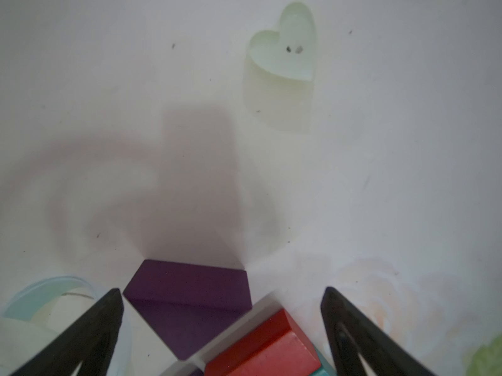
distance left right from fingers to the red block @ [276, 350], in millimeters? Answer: right by 29
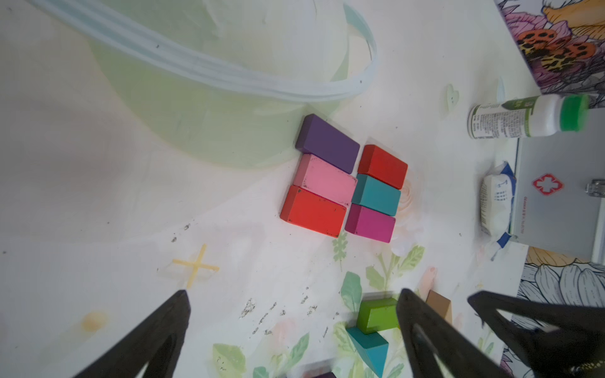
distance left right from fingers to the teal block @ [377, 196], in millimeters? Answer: right by 87
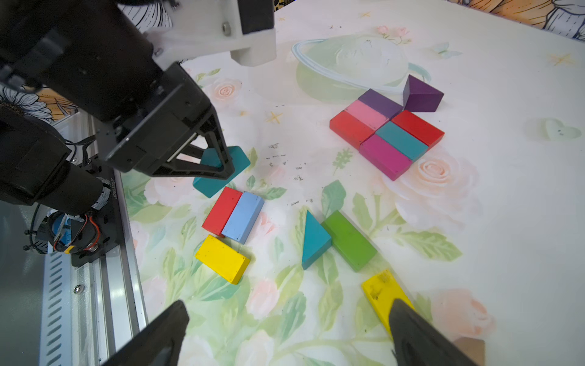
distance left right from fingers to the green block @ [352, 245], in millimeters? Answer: right by 68
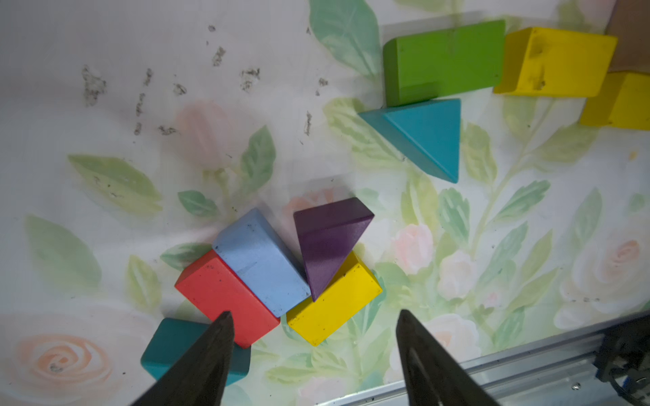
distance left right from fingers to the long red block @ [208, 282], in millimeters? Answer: left by 61
